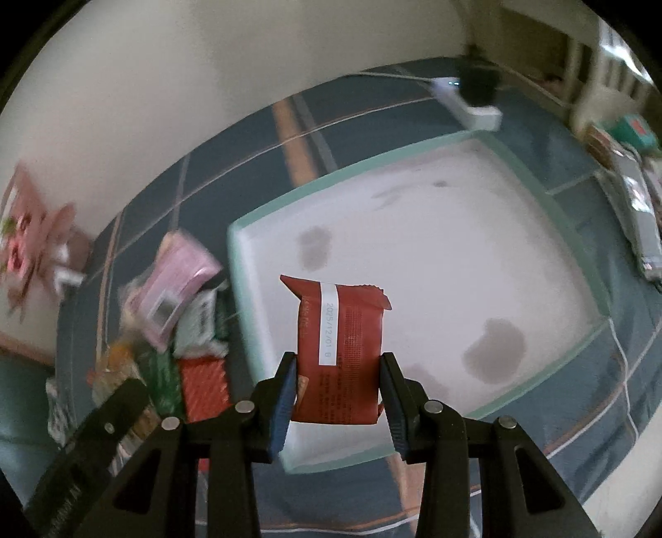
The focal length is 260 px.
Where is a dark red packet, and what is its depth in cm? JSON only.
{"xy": [341, 348], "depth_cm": 11.0}
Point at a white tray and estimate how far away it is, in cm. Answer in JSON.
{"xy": [517, 257], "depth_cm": 17.8}
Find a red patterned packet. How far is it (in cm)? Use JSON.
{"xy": [205, 383], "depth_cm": 20.3}
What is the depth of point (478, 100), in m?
0.208
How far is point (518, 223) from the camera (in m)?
0.187
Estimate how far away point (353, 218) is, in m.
0.231
